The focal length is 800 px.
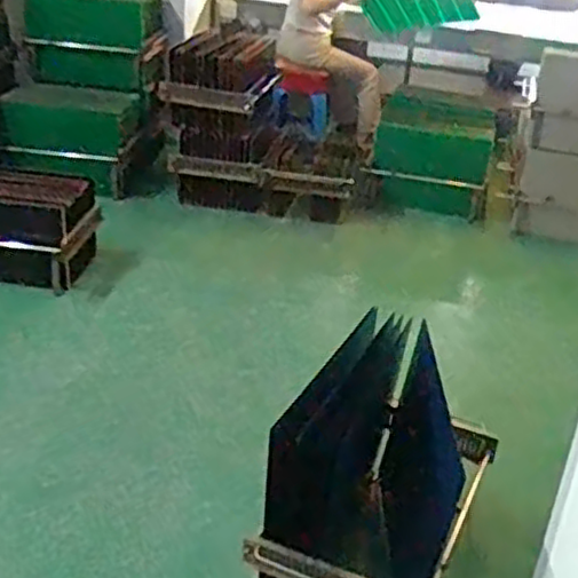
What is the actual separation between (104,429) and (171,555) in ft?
1.82

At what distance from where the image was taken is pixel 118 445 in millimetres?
2337

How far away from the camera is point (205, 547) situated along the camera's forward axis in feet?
6.52

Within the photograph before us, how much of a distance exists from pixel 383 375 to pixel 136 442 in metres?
0.79

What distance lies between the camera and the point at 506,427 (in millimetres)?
2456

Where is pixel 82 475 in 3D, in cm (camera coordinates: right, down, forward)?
(-55.4, 50.4, 221.1)

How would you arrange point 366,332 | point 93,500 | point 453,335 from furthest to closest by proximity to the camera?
point 453,335, point 93,500, point 366,332

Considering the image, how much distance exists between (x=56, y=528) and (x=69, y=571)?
159 millimetres

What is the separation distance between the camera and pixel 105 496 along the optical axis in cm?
214.2

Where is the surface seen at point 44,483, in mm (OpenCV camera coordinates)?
(-652, 520, 2194)

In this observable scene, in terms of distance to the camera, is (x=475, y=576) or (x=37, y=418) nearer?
(x=475, y=576)

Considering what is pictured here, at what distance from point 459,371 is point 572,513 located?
108.6 cm

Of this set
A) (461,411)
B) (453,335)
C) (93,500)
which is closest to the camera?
(93,500)

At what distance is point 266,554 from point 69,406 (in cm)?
100.1

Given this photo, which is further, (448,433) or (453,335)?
(453,335)

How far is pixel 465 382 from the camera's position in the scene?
2.50 metres

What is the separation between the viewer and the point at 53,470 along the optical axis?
88.08 inches

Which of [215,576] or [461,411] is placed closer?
[215,576]

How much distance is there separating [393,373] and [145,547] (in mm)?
744

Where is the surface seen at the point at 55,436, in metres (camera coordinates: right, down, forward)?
(-0.672, 0.427, 2.371)

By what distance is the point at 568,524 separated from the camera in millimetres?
1470

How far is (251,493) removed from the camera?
7.044 feet

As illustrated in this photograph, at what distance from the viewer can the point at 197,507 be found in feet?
6.92
